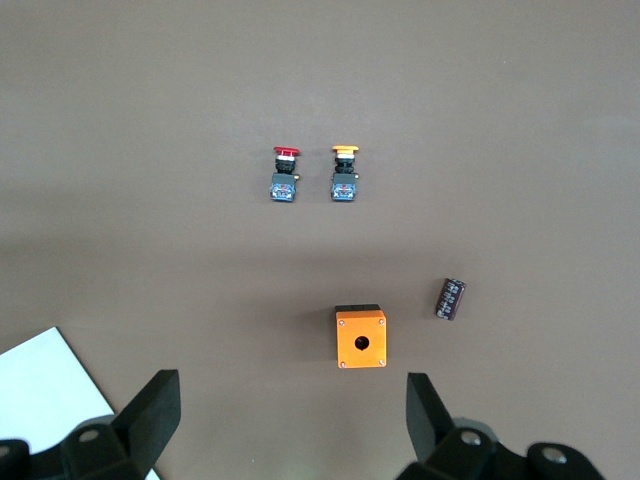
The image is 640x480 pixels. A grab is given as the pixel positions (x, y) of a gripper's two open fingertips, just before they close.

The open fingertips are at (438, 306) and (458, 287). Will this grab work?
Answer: No

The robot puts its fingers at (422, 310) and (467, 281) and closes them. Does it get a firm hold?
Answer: No

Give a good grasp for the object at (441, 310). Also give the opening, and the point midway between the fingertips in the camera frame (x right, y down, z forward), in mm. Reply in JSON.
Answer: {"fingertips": [[425, 306], [470, 291]], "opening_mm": 75, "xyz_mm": [201, 93, 622]}

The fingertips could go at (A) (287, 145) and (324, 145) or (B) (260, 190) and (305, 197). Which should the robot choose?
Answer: B

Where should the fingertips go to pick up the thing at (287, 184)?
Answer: [[267, 171], [305, 177]]

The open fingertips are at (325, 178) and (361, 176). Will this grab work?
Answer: Yes

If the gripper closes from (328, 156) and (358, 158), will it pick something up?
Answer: Yes

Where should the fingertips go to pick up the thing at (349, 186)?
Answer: [[325, 173], [361, 174]]

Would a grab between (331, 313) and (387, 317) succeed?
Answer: Yes

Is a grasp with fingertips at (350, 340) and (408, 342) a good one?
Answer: No

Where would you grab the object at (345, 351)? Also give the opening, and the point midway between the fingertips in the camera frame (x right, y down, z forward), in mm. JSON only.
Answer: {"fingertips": [[330, 336], [388, 333]], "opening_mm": 90, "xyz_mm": [58, 145, 602]}

